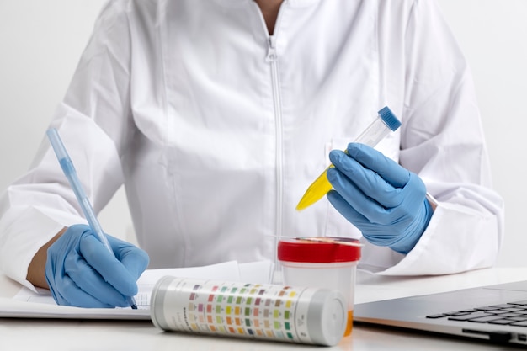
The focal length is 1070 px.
Judging by the image, how wide do you think the test strip bottle is? A rough figure will do.

34 millimetres

Do you think the plastic test tube @ (x=364, y=138) or the blue pen @ (x=78, y=190) is bigger in real life?

the blue pen

Of the test strip bottle and the blue latex glove @ (x=379, y=197), which has the smaller depth?

the test strip bottle

To grasp the plastic test tube @ (x=364, y=138), what opening width is needed? A rough figure will do.

14 millimetres

What is the true length of the test strip bottle, not its size in pixels? A rough figure will do.

128 millimetres

Estimate how far from the lens the plastic test tube @ (x=364, y=138) is. A rough figure will do.

866 millimetres

